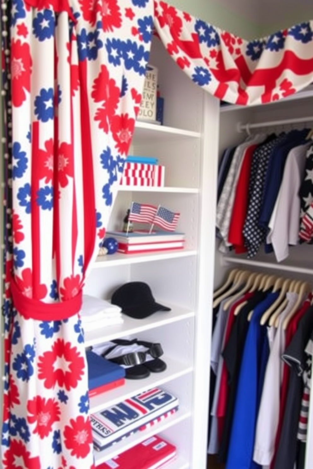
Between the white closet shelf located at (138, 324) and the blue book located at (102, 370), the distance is 0.20 m.
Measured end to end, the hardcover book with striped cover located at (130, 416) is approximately 0.33 m.
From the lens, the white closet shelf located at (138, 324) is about 2.08 m away.
